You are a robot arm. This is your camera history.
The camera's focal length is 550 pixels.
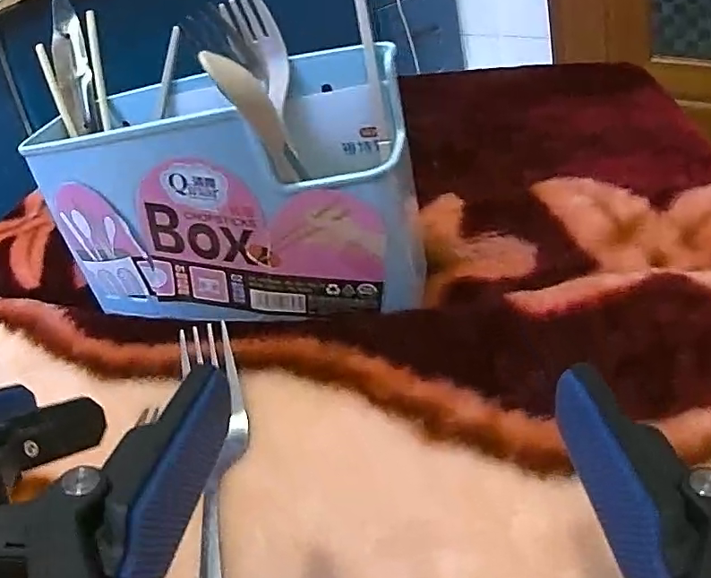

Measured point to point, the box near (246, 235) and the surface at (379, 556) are 140 mm apart.
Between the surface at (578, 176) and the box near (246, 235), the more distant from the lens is the surface at (578, 176).
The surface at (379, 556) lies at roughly 157 mm from the camera.
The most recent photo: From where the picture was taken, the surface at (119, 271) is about 268 mm away.
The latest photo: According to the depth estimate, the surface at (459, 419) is 191 mm from the camera.
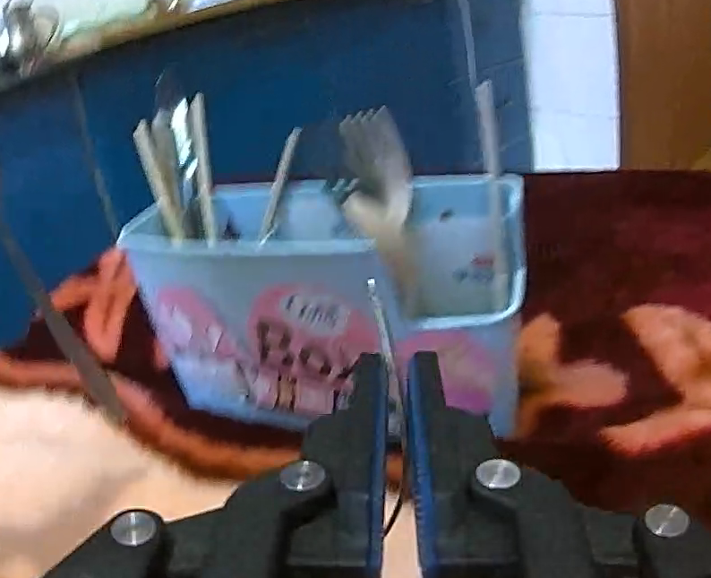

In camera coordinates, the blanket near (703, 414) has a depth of 221 mm.
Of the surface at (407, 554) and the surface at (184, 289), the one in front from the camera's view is the surface at (407, 554).
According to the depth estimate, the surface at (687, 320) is 276 mm from the camera.
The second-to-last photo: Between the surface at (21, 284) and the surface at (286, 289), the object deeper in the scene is the surface at (21, 284).
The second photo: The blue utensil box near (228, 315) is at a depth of 250 mm.
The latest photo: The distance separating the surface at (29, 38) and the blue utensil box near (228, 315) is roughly 1064 mm.
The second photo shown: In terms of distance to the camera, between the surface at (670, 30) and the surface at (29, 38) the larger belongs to the surface at (670, 30).
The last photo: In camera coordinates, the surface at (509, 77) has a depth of 1427 mm.
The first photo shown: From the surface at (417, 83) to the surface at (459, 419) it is 374 mm.
